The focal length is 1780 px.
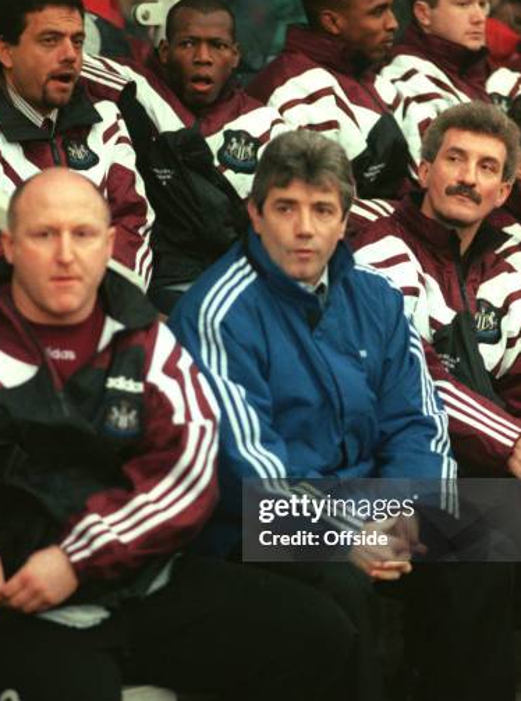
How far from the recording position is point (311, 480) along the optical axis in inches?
155

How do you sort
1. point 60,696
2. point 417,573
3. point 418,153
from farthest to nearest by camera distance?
point 418,153
point 417,573
point 60,696

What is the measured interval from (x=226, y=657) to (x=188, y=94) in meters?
2.20

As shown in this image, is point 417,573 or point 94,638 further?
point 417,573

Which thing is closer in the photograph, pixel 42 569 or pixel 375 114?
pixel 42 569

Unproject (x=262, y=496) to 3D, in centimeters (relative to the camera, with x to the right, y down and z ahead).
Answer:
(0, 31, 381)

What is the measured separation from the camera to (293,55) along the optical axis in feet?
18.9

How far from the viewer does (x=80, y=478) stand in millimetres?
3556

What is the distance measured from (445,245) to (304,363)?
877 mm

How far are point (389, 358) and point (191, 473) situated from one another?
2.53 ft

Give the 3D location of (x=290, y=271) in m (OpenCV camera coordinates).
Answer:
(0.07, -0.18, 4.08)

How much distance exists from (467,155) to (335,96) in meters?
0.91

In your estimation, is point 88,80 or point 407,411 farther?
point 88,80

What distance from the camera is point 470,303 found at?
188 inches

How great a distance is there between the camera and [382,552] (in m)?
3.88

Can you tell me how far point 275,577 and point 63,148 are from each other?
5.50ft

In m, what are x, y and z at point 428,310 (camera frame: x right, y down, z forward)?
(0.44, -0.11, 4.68)

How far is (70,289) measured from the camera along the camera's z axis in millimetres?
3564

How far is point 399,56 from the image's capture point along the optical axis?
6102mm

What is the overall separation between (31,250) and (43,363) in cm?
23

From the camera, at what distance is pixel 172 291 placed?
499cm

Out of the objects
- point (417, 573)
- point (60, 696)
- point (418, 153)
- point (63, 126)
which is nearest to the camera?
point (60, 696)

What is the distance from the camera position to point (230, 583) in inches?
143
